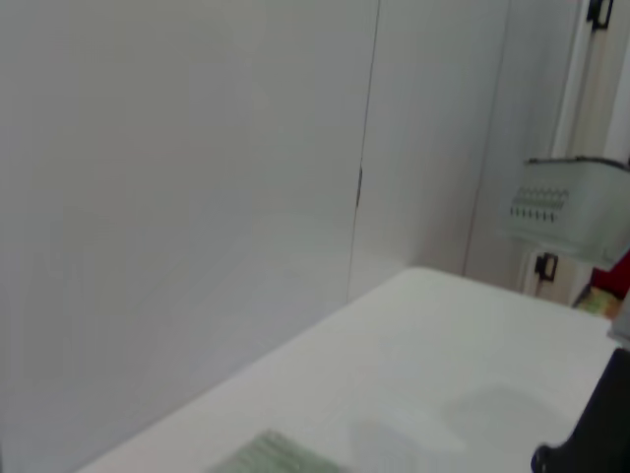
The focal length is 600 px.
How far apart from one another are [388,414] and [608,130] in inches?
41.32

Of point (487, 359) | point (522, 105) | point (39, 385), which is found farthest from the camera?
point (522, 105)

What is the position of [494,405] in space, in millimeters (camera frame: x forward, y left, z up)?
(466, -143, -128)

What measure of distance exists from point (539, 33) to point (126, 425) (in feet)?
3.046

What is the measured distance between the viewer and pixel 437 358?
0.532m

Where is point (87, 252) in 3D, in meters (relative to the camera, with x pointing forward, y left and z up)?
(0.340, 0.124, -0.008)

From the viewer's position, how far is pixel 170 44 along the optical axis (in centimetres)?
35.6

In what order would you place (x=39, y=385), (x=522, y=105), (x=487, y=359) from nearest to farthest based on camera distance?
(x=39, y=385), (x=487, y=359), (x=522, y=105)

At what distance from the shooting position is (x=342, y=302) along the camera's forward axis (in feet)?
2.035

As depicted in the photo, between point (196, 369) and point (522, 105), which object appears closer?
point (196, 369)

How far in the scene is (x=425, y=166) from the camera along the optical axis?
2.412ft

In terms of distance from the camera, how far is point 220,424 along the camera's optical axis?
419 millimetres

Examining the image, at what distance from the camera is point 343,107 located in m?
0.538

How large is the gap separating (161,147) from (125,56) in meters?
0.057

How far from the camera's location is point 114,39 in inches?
12.80

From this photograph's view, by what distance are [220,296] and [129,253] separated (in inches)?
3.85

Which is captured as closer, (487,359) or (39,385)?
(39,385)

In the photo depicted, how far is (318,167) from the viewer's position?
0.524 m

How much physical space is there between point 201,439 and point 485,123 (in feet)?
2.190

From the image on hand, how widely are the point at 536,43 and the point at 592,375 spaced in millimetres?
681

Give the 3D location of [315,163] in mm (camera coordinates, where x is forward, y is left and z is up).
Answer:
(519, -6, 66)

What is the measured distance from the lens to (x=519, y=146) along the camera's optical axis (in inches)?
41.67

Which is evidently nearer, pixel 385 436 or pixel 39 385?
pixel 39 385
